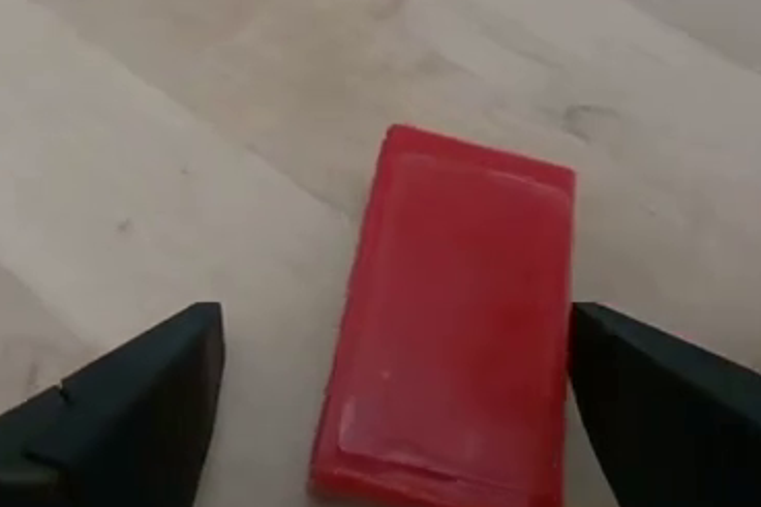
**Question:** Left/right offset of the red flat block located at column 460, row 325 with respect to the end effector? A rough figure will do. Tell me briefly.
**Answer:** Should be 1 cm right.

